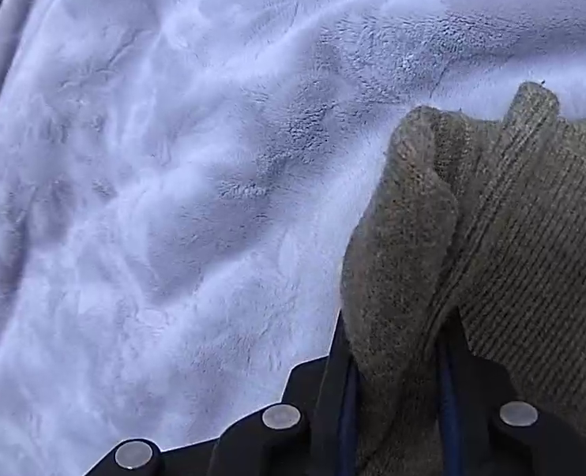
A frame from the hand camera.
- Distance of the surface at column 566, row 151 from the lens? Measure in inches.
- 4.8 in
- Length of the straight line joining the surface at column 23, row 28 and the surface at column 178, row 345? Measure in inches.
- 13.1 in
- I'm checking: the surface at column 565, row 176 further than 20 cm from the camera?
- no
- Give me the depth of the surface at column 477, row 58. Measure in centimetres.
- 16.0 cm
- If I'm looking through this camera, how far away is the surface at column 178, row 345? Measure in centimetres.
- 21.6 cm
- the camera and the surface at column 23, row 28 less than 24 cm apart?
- no
